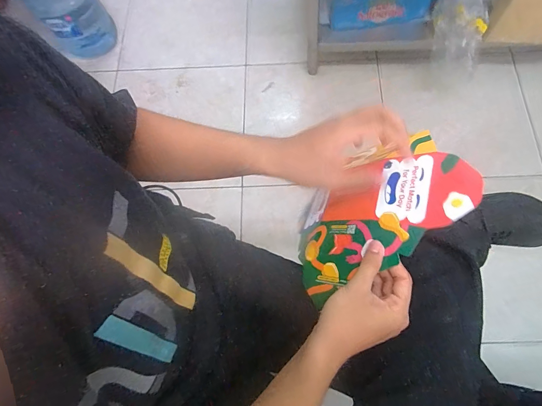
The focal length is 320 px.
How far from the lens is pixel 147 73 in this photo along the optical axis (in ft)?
5.212

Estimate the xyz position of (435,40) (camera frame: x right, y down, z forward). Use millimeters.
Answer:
(691, -682, 1296)

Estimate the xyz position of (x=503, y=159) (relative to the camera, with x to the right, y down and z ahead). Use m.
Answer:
(0.957, -0.178, 1.251)

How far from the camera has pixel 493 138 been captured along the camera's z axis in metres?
1.260

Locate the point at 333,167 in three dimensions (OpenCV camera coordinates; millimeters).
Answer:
(69, -39, 347)

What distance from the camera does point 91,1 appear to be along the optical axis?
4.960ft

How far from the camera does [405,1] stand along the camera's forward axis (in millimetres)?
1285

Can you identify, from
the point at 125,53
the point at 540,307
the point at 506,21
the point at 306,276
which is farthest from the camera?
the point at 125,53

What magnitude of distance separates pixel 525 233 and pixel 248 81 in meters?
1.227

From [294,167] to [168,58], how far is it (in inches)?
60.04

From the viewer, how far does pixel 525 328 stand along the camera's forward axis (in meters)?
1.110

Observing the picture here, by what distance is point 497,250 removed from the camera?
1238 mm

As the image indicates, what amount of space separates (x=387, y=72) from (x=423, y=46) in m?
0.171

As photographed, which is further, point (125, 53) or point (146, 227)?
point (125, 53)

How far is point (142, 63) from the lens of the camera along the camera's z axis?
162.6 centimetres

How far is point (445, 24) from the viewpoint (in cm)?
122.6

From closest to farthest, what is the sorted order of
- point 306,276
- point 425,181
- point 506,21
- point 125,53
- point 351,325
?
1. point 351,325
2. point 425,181
3. point 306,276
4. point 506,21
5. point 125,53

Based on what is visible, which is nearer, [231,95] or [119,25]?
[231,95]

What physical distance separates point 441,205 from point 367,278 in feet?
0.369

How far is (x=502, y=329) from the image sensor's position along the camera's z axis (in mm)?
1145

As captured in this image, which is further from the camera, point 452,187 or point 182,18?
point 182,18

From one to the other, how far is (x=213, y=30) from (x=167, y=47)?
0.249 metres

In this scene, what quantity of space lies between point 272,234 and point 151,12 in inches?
56.91
